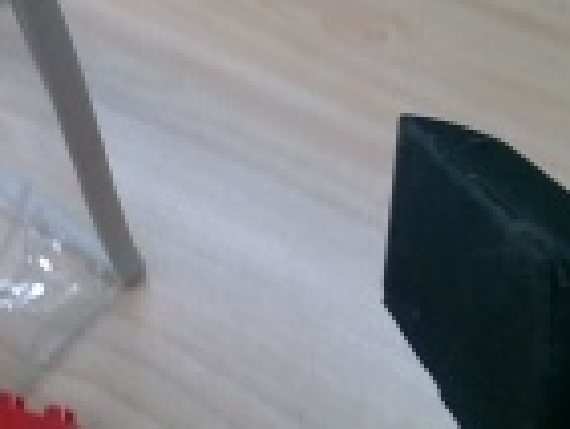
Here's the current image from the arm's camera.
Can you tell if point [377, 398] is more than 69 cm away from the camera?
No

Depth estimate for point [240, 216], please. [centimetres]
About 32.6 cm

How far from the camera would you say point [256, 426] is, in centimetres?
About 28.9 cm

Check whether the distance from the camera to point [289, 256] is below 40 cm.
Yes

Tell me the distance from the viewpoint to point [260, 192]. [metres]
About 0.331 m

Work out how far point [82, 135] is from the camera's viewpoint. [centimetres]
About 23.6 cm

